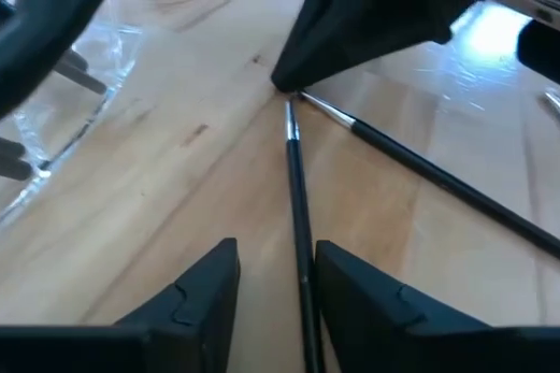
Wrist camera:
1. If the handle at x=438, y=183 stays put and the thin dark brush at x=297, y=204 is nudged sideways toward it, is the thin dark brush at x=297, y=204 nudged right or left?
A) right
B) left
A)
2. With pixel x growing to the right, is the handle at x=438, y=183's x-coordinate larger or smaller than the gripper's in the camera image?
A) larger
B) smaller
A)
